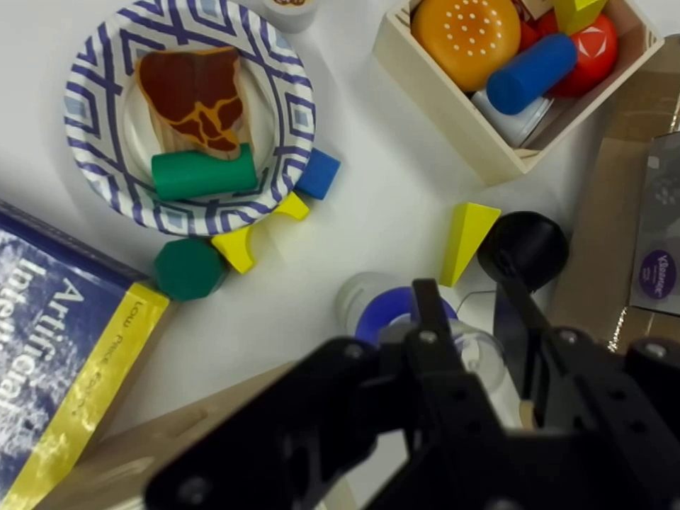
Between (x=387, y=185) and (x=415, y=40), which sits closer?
(x=415, y=40)

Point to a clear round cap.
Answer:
(484,363)

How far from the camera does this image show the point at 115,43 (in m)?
0.328

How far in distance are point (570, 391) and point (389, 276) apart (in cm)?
27.2

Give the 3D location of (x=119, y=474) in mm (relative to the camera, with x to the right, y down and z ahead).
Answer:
(-107, 108, 261)

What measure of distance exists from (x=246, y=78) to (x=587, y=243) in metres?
0.267

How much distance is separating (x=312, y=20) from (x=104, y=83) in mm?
142

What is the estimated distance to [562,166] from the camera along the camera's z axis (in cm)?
39.1

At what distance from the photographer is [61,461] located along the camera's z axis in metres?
0.307

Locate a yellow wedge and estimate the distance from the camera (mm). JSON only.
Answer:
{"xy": [468, 241], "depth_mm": 359}

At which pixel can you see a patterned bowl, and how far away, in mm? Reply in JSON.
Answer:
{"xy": [91, 127], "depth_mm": 329}

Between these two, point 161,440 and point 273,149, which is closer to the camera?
point 161,440

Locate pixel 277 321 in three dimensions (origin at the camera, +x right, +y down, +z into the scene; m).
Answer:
(-0.044, 0.047, 0.374)

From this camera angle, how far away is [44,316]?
1.011 ft

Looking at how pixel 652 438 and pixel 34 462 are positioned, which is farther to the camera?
pixel 34 462

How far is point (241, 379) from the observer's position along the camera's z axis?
1.222 feet

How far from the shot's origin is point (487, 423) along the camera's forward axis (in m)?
0.089

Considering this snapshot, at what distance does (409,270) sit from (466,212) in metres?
0.060

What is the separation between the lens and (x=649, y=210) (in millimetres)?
328

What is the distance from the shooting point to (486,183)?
15.19 inches
